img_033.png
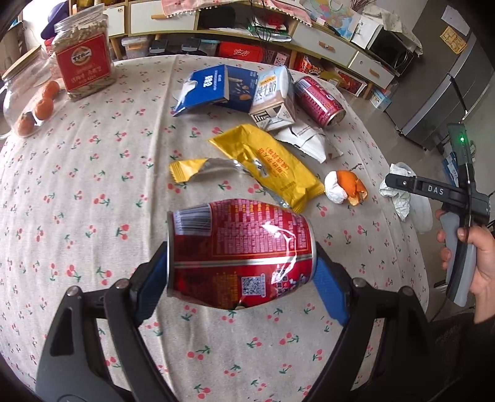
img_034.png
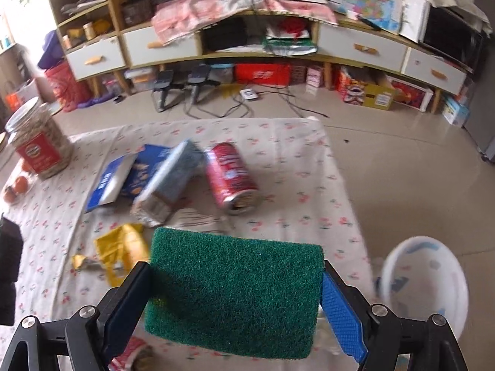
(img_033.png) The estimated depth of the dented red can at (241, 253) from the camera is 9.0 cm.
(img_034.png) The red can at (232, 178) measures 5.0 cm across.
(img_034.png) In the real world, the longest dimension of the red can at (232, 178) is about 9.1 cm.
